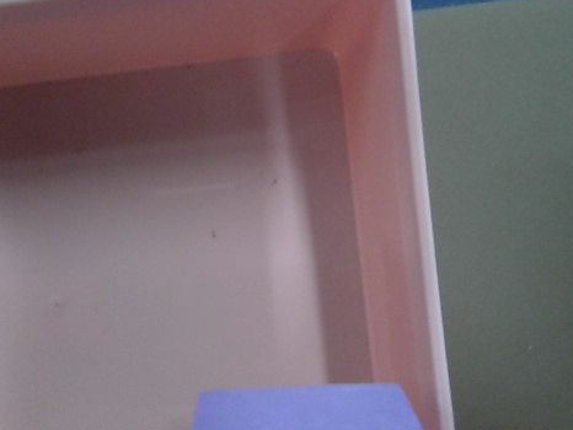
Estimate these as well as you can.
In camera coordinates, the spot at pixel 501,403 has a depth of 29.1 centimeters.
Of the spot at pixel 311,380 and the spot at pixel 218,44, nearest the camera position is the spot at pixel 218,44.
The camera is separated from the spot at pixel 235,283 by 28.2 centimeters.
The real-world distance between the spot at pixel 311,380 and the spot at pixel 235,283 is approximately 6.1 centimeters.
